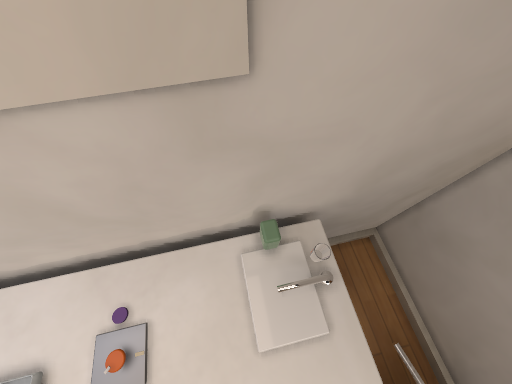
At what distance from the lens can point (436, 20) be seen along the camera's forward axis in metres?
0.281

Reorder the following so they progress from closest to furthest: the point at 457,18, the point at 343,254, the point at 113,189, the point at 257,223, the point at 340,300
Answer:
the point at 457,18, the point at 113,189, the point at 340,300, the point at 257,223, the point at 343,254

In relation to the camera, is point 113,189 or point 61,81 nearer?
point 61,81

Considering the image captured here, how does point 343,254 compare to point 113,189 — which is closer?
point 113,189

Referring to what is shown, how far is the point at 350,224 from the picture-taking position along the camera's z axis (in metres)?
1.333

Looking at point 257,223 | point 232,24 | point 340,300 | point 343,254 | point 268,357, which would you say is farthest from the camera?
point 343,254

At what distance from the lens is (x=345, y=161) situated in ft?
1.885

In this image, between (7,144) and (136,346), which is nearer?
(7,144)

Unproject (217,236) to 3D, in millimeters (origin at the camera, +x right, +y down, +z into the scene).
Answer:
(-174, 202, 927)

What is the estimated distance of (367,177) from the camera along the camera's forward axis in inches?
27.94

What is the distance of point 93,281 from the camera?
74.1cm

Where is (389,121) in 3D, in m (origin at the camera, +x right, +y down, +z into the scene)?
(0.298, -0.157, 0.457)

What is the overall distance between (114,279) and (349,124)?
35.59 inches

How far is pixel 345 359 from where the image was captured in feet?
2.087

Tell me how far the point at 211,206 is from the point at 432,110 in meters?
0.607

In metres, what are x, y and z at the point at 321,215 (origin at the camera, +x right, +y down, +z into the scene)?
(0.320, 0.115, 0.999)

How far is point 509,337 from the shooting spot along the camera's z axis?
2.926 feet

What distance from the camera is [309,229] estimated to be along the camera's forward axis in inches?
32.49

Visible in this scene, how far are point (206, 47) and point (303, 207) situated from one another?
69.0 centimetres

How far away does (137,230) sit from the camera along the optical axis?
0.676m

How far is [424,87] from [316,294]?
646 mm

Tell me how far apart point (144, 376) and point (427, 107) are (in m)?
1.031

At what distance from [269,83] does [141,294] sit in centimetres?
79.1
